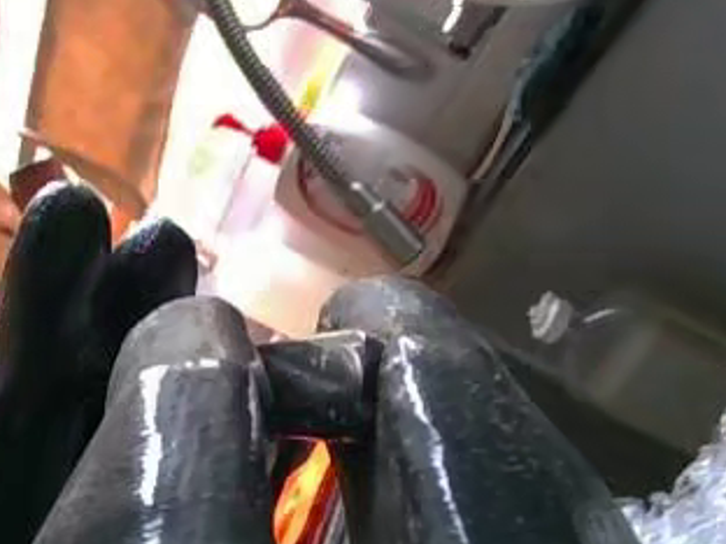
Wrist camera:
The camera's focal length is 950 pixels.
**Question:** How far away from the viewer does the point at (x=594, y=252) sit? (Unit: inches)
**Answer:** The depth is 24.6 inches.

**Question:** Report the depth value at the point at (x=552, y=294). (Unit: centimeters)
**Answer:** The depth is 65.0 centimeters.

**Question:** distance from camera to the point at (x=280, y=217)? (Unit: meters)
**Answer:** The camera is 0.696 meters from the point at (x=280, y=217).

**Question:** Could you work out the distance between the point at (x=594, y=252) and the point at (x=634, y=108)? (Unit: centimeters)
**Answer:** I'd say 10.2 centimeters.

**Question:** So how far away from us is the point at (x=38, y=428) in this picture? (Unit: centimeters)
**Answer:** It's about 18.2 centimeters away.

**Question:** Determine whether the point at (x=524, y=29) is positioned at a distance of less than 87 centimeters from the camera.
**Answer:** Yes

